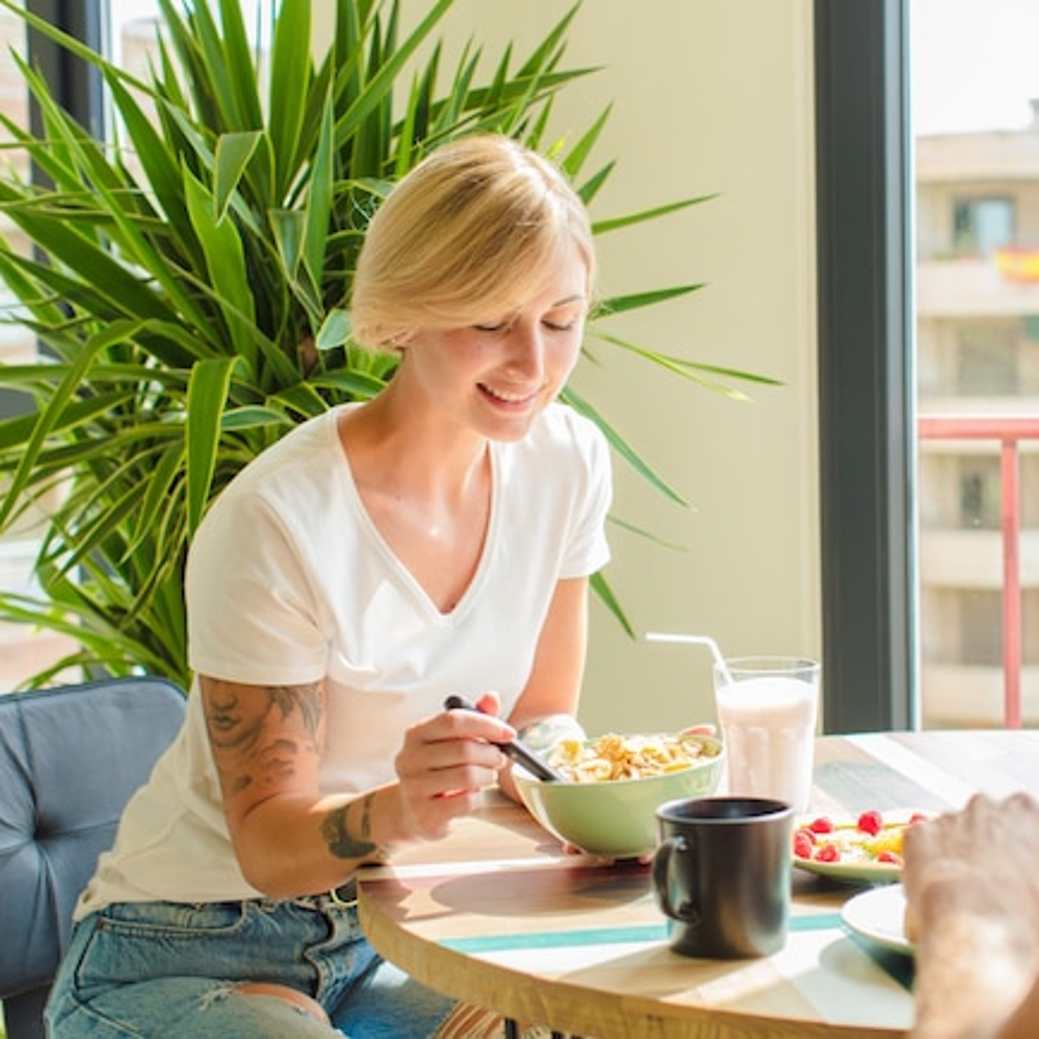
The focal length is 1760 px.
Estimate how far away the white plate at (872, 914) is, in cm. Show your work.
Endpoints: (840, 914), (907, 914)
True size ≈ 4.5 cm
Size in the image = 907 - 840 = 67 px
Depth = focal length × true size / size in the image = 1760 × 4.5 / 67 = 118.2 cm
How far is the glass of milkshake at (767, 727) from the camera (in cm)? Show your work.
Endpoints: (798, 658), (798, 814)
True size ≈ 13.1 cm
Size in the image = 814 - 658 = 156 px
Depth = focal length × true size / size in the image = 1760 × 13.1 / 156 = 147.8 cm
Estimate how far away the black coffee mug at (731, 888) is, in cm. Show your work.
Endpoints: (722, 796), (722, 959)
True size ≈ 10.7 cm
Size in the image = 959 - 796 = 163 px
Depth = focal length × true size / size in the image = 1760 × 10.7 / 163 = 115.5 cm
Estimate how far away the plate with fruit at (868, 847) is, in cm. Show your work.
Endpoints: (792, 858), (928, 817)
True size ≈ 11.1 cm
Size in the image = √((928 - 792)² + (858 - 817)²) = 142 px
Depth = focal length × true size / size in the image = 1760 × 11.1 / 142 = 137.6 cm
